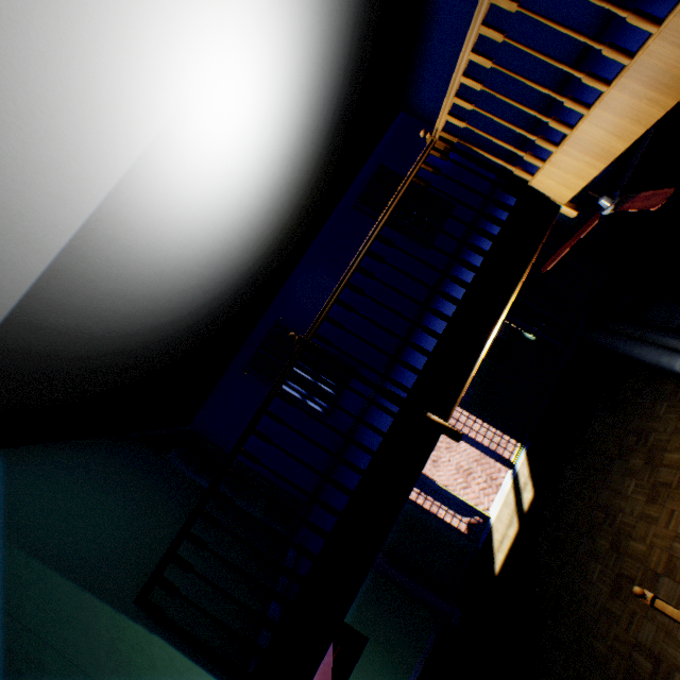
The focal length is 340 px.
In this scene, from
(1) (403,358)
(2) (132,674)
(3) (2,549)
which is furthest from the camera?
(1) (403,358)

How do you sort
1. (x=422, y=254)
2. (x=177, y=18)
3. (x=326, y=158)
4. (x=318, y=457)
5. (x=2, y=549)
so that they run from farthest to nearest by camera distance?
1. (x=422, y=254)
2. (x=318, y=457)
3. (x=326, y=158)
4. (x=177, y=18)
5. (x=2, y=549)

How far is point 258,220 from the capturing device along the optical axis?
5535mm

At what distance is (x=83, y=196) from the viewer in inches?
109

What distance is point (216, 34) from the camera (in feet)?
10.1

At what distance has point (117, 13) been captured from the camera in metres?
2.31

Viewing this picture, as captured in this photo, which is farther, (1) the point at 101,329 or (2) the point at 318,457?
(2) the point at 318,457

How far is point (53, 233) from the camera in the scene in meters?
2.72

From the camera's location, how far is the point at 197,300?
16.9 feet

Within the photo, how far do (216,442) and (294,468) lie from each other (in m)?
1.85

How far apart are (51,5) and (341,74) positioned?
4445mm

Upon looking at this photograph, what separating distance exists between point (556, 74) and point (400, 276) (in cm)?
490

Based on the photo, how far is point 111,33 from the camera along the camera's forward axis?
2344 mm

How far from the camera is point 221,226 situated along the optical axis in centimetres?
471

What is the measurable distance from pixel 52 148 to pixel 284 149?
10.8 feet

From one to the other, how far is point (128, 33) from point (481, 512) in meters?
9.03

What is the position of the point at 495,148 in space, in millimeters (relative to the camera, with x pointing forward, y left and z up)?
(8766, -4013, 4944)

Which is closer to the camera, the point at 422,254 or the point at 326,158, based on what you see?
the point at 326,158

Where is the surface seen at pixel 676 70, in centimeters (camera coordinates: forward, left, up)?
(208, -206, 165)

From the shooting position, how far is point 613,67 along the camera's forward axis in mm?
3088

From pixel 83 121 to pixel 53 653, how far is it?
3.48 meters

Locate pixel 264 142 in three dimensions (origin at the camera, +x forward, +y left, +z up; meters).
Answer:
(4.55, 1.02, 2.64)

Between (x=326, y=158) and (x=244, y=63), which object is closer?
(x=244, y=63)
